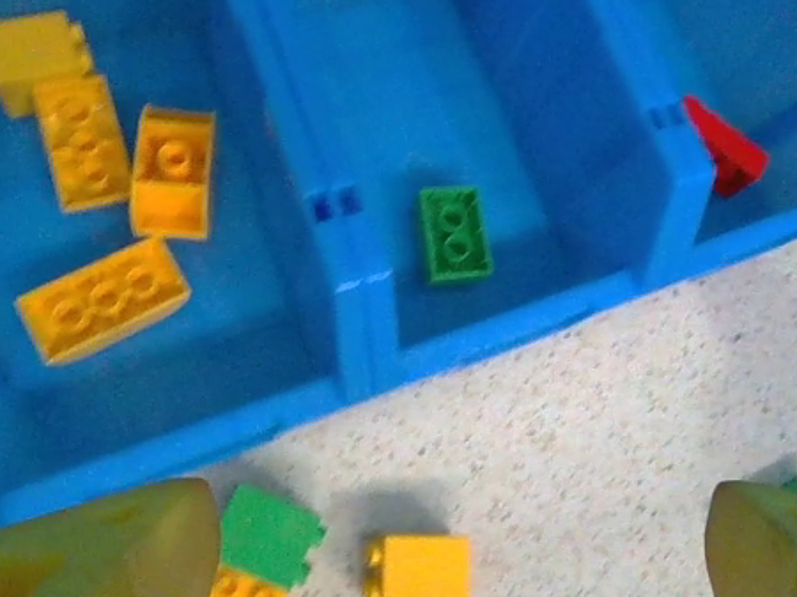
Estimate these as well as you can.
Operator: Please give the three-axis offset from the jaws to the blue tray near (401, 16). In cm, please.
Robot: Move 3.7 centimeters to the left, 1.8 centimeters up and 36.6 centimeters forward.
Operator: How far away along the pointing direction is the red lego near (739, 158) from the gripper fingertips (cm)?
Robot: Estimated 32.7 centimeters.
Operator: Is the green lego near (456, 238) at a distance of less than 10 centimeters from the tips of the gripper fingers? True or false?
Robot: false
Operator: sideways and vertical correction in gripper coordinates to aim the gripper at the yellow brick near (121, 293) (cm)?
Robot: In the gripper's frame, pointing the fingers straight at the yellow brick near (121, 293) calls for a shift of 15.0 centimeters to the left and 7.6 centimeters down.
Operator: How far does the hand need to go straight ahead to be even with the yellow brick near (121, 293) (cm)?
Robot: 19.4 centimeters from the fingertips.
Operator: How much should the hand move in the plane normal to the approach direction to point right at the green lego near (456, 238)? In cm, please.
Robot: The alignment correction needed for the green lego near (456, 238) in the tool frame is 0.3 centimeters to the left and 7.5 centimeters down.
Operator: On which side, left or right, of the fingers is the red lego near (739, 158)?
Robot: I'm going with right.
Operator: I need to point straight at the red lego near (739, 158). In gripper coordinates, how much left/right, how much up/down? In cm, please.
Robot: In the gripper's frame, pointing the fingers straight at the red lego near (739, 158) calls for a shift of 16.4 centimeters to the right and 5.6 centimeters down.
